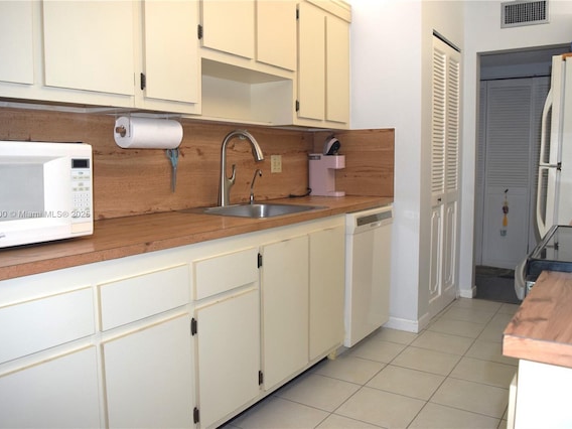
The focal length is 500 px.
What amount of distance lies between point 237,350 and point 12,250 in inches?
37.5

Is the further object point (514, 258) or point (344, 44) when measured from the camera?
point (514, 258)

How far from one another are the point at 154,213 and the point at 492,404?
1833 millimetres

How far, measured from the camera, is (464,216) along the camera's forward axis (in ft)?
13.8

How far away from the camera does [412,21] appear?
322cm

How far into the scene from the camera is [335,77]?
10.8 ft

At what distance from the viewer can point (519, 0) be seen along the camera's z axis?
3.85m

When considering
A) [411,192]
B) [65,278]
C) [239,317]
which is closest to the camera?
[65,278]

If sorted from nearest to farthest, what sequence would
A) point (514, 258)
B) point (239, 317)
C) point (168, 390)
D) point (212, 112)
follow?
point (168, 390), point (239, 317), point (212, 112), point (514, 258)

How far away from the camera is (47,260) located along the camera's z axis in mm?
1319

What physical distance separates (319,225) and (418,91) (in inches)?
50.0

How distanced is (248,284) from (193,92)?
2.80 feet

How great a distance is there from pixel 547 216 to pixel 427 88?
3.62 ft

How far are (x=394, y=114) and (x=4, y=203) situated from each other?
8.39 feet

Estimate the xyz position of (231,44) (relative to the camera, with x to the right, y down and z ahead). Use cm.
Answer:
(-26, -79, 236)

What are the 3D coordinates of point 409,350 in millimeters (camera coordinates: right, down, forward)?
(743, 822, 3040)

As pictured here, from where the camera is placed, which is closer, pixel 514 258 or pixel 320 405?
pixel 320 405

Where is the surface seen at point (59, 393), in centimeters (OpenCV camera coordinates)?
(-62, 49, 139)

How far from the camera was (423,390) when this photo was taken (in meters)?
2.52

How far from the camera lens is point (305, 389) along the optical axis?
2526 millimetres

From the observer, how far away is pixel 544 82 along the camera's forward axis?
5.22 meters

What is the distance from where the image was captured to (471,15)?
4.04 m

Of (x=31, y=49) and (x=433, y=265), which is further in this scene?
(x=433, y=265)
